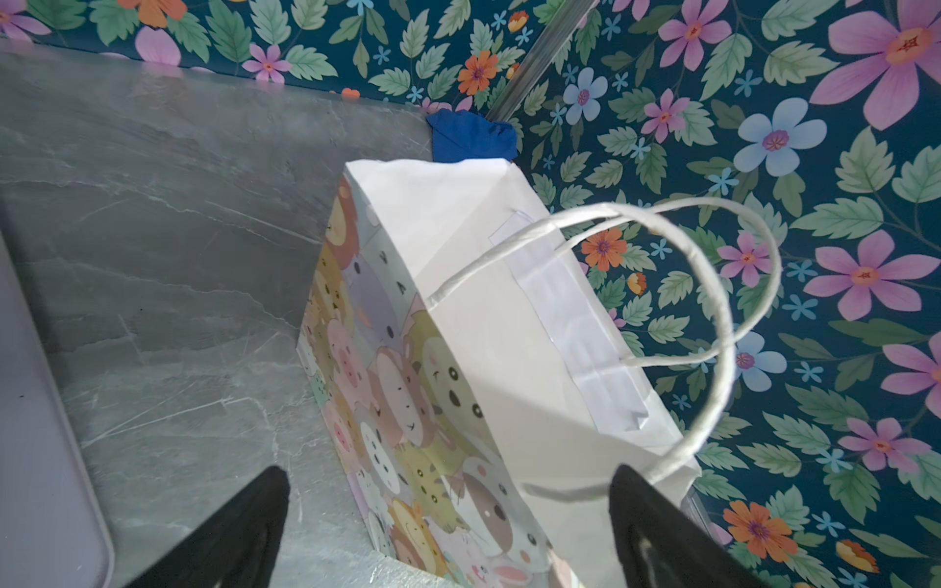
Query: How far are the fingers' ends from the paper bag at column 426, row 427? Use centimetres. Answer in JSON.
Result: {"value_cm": 7}
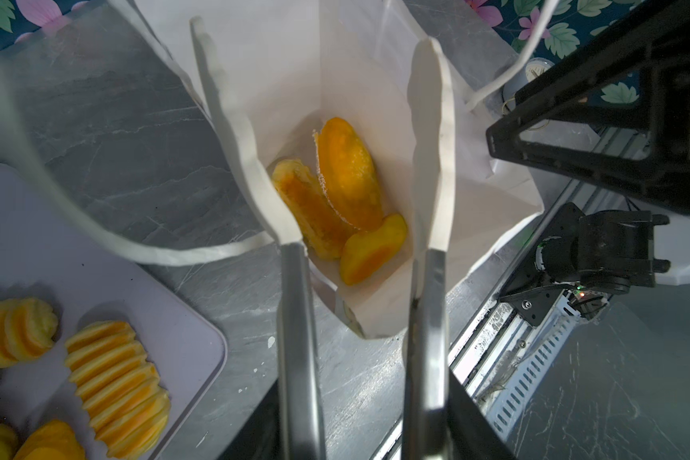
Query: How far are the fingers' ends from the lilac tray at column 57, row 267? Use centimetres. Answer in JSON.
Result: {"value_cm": 45}
